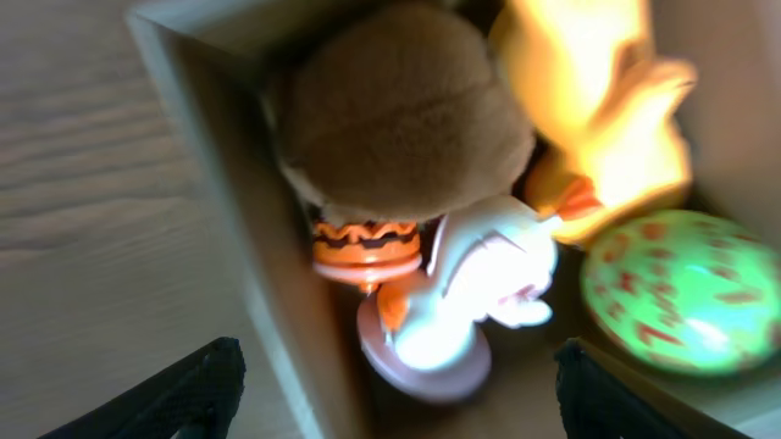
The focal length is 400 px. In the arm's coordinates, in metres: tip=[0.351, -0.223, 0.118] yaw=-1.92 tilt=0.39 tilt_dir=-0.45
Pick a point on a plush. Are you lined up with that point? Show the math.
Plush: at (408, 135)
Going straight down, the gripper lands at: (383, 285)
Error right in the image ≈ 0.008 m
Error up in the image ≈ 0.060 m
Image right, in the arm's axes = (cos(yaw), sin(yaw)) = (cos(-1.92), sin(-1.92)) = (-0.342, -0.940)
Image up, in the arm's axes = (-sin(yaw), cos(yaw)) = (0.940, -0.342)
Move = error right × image right + error up × image up = 0.008 × (-0.342, -0.940) + 0.060 × (0.940, -0.342) = (0.054, -0.028) m
Target = tip + move = (0.351, -0.223) + (0.054, -0.028) = (0.405, -0.251) m
Length of the move = √(0.054² + (-0.028)²) = 0.061 m
Lined up (within 0.02 m)? 0.061 ≥ 0.02, so no
